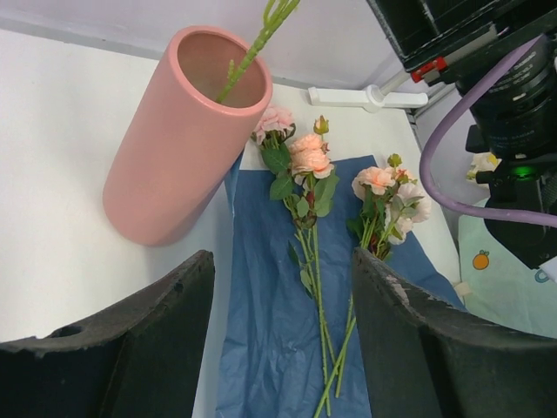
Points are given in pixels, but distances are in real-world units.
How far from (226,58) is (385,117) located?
24.13 inches

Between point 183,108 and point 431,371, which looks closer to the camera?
point 431,371

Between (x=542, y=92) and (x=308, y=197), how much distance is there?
406 millimetres

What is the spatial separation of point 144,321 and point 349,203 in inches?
25.02

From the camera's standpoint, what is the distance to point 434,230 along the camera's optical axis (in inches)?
31.06

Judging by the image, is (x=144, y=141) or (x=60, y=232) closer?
(x=144, y=141)

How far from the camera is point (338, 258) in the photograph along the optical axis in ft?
2.066

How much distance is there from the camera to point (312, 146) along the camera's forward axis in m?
0.631

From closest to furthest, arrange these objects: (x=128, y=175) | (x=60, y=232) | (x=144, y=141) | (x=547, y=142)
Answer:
(x=547, y=142)
(x=144, y=141)
(x=128, y=175)
(x=60, y=232)

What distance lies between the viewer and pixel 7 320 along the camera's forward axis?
38.8cm

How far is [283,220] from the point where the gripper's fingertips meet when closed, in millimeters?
453

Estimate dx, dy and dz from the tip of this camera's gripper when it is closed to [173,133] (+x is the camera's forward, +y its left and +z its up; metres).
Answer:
(0.158, 0.086, 0.080)

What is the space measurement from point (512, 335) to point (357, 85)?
2.743 feet

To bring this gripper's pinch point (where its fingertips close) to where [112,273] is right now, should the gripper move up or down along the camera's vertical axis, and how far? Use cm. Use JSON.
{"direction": "down", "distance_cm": 5.9}

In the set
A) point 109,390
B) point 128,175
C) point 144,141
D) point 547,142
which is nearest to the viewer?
point 109,390

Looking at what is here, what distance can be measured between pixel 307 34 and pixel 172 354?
67.9 centimetres

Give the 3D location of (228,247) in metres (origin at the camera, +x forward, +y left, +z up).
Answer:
(0.541, 0.071, -0.055)

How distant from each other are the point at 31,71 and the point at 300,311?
495 millimetres

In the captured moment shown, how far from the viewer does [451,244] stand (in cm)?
79.5

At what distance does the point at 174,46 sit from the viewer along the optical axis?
28.2 cm

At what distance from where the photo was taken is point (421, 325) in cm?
7.6

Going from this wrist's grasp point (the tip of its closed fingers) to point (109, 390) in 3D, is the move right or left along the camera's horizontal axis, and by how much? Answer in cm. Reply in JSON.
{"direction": "left", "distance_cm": 2.9}

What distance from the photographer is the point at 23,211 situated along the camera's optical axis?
1.424 ft

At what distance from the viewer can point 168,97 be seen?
0.289 metres

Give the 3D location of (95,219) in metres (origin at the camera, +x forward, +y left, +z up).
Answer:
(0.468, 0.226, -0.013)

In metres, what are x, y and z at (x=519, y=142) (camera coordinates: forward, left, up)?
(0.264, -0.173, 0.048)
